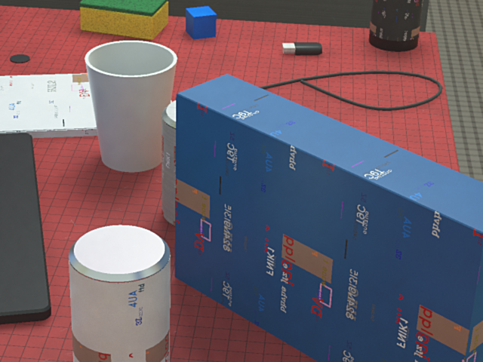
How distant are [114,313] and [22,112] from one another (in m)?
0.49

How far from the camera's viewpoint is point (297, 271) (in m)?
0.90

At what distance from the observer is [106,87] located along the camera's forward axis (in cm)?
112.8

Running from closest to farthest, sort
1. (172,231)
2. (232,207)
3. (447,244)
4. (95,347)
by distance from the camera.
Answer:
(447,244), (95,347), (232,207), (172,231)

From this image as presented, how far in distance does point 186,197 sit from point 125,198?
18.0cm

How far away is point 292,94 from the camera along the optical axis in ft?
4.45

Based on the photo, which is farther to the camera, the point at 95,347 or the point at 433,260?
the point at 95,347

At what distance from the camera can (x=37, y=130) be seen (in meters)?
1.24

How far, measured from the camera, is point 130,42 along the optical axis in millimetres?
1191

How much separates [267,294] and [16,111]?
459 mm

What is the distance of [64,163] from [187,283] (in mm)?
253

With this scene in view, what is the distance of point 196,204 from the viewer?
3.152 ft

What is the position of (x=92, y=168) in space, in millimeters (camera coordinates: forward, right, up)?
(1185, -151, 13)

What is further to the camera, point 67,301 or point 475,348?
point 67,301

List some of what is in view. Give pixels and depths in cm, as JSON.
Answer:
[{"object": "cup", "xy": [130, 101], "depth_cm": 113.1}, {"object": "can", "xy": [120, 296], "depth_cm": 82.8}]

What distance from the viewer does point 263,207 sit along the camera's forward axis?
904 mm

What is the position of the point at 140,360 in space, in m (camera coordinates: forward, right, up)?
(0.861, -0.074, -0.132)

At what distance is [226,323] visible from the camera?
3.153ft
